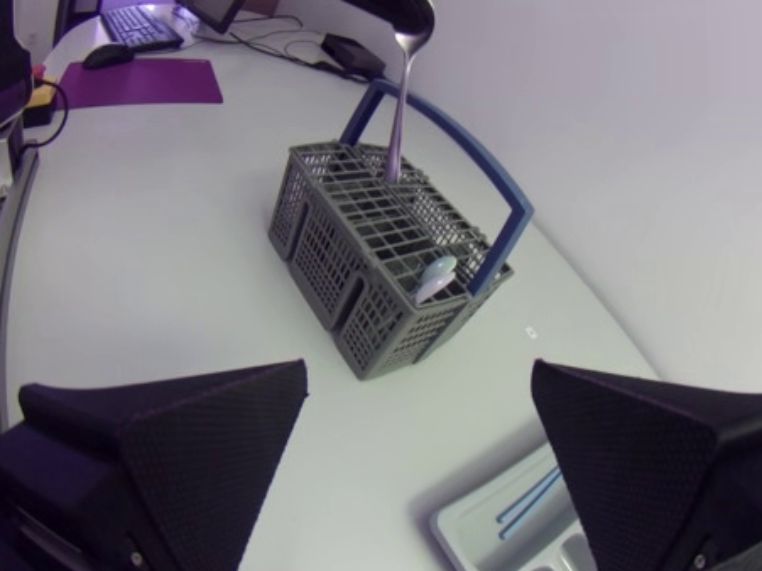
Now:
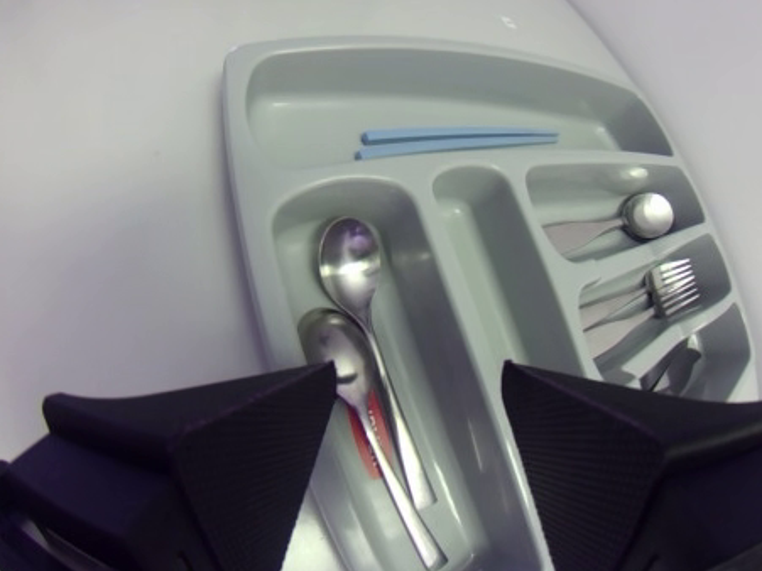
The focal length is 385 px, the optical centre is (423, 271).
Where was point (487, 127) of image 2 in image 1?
[550, 472]
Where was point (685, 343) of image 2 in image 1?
hidden
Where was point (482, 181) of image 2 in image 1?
[570, 538]
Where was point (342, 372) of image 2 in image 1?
out of view
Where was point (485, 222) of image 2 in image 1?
[570, 549]
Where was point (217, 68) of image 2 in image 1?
[400, 503]
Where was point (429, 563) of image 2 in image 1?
out of view
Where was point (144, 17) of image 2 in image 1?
[310, 455]
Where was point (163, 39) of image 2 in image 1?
[345, 482]
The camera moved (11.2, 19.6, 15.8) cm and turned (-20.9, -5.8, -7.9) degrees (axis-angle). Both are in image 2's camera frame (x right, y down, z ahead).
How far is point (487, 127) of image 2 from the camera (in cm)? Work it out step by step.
Same point in image 1: (550, 472)
Lens distortion: too large to triangulate
Estimated depth ≈ 24.8 cm
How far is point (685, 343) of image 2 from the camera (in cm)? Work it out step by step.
Same point in image 1: hidden, so can't triangulate
Estimated depth ≈ 27.9 cm
